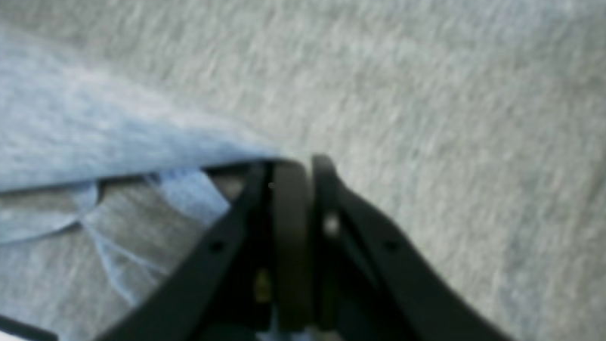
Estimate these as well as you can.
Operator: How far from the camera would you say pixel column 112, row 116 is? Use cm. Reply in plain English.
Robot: The camera sees pixel column 112, row 116 at a depth of 12.7 centimetres.
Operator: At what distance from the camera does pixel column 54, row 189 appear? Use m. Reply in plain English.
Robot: Measured from the camera, pixel column 54, row 189 is 0.129 metres away.
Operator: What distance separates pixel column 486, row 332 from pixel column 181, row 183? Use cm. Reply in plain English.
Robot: The distance separating pixel column 486, row 332 and pixel column 181, row 183 is roughly 9.5 centimetres.
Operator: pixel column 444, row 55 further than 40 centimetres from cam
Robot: no
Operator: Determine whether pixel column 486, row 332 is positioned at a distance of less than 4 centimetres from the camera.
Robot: no
